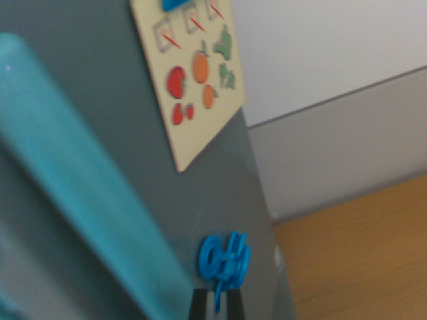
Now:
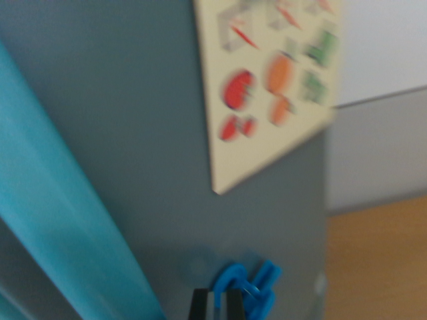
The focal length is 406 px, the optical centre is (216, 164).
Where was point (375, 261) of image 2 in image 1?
[354, 252]
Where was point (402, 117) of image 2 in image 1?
[358, 118]
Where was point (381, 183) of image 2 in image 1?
[354, 180]
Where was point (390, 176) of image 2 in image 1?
[360, 173]
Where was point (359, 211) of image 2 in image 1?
[338, 209]
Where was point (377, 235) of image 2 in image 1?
[356, 229]
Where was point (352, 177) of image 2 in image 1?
[325, 177]
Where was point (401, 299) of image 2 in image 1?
[379, 283]
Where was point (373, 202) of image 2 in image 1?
[349, 199]
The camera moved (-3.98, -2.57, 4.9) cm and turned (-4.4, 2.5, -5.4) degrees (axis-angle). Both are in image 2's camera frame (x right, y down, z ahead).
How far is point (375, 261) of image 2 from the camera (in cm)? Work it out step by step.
Match in image 1: (354, 252)
Lens distortion: small
With the camera's turn undone = (354, 252) rotated by (4.4, -2.5, 5.4) degrees = (326, 230)
Disparity in x = 326 - 375 = -49 px
Pixels from centre = 326 - 216 = 110 px
Depth = (focal length * move right - pixels from centre * move ahead) / disparity = (406 * (-3.98) - 110 * 4.9) / (-49) = (-1615.88 - 539) / (-49) = -2154.88 / (-49) = 44.0 cm
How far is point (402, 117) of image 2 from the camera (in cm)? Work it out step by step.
Match in image 1: (358, 118)
Lens distortion: small
With the camera's turn undone = (358, 118) rotated by (4.4, -2.5, 5.4) degrees = (345, 100)
Disparity in x = 345 - 402 = -57 px
Pixels from centre = 345 - 216 = 129 px
Depth = (focal length * move right - pixels from centre * move ahead) / disparity = (406 * (-3.98) - 129 * 4.9) / (-57) = (-1615.88 - 632.1) / (-57) = -2247.98 / (-57) = 39.4 cm
